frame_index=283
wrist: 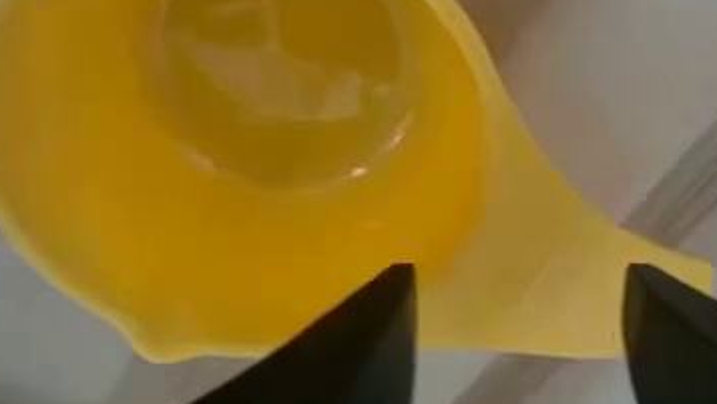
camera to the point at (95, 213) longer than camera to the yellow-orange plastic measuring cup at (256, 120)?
no

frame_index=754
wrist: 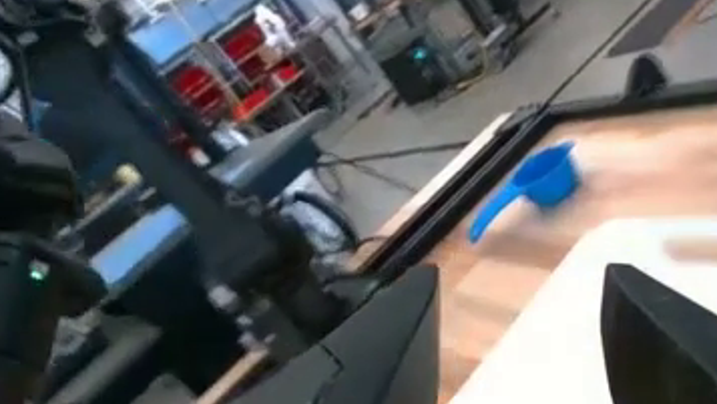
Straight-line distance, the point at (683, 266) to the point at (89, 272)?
~0.317 m

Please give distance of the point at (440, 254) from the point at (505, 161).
~0.164 m

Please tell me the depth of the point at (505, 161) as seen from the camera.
~0.801 m

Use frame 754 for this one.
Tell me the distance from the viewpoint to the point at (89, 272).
~0.344 m

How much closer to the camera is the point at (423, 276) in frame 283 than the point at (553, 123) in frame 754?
0.695 m

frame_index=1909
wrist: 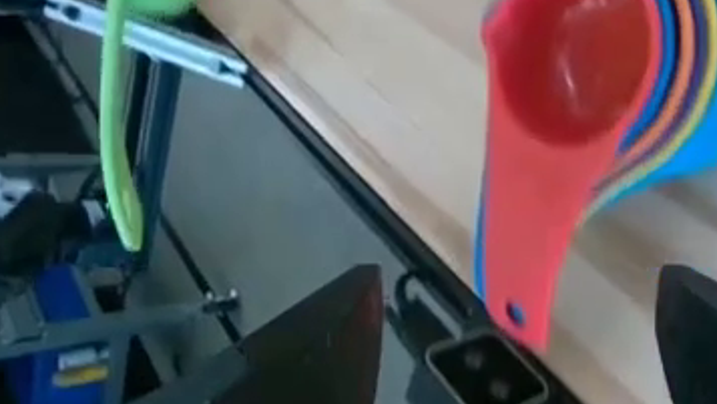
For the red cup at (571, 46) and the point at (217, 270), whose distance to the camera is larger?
the point at (217, 270)

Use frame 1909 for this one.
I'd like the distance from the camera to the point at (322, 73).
~0.417 m

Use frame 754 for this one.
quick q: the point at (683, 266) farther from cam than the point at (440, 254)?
no

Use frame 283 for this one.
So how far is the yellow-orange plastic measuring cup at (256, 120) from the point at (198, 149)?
~0.013 m

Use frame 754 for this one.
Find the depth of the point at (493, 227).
~0.680 m

